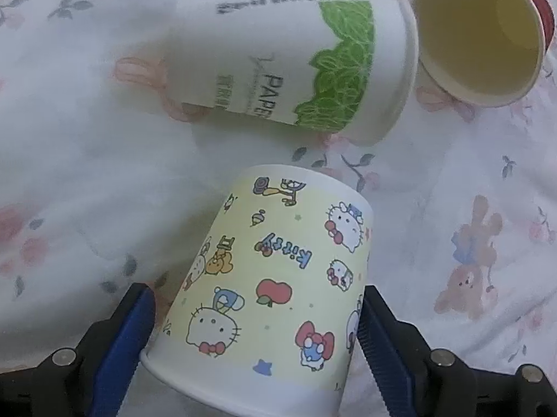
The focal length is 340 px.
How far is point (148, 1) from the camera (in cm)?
13.6
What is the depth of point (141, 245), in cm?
13.0
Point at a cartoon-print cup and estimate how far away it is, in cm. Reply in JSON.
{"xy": [257, 334], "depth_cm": 7.8}
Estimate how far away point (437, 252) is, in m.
0.167
